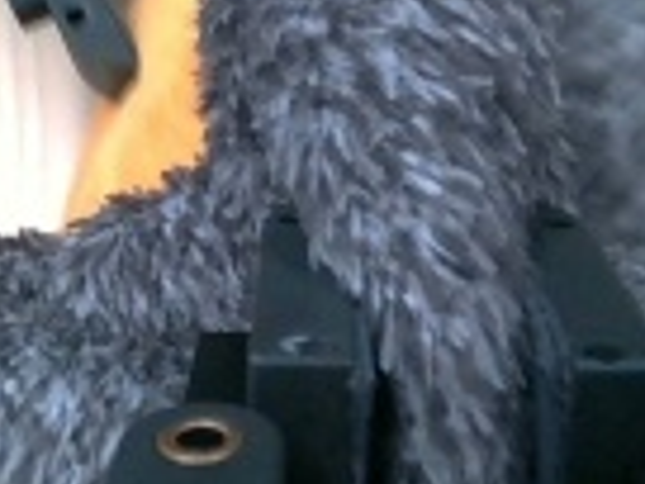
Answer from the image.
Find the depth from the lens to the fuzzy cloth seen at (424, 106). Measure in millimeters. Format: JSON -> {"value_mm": 90}
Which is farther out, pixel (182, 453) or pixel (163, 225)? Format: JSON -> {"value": "pixel (163, 225)"}
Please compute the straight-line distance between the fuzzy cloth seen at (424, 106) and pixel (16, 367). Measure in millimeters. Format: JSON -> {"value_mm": 45}
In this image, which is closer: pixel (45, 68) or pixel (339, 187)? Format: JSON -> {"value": "pixel (339, 187)"}
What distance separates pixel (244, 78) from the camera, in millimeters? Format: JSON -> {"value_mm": 101}
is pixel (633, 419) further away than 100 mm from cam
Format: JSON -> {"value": false}
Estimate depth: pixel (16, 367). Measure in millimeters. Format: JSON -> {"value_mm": 96}
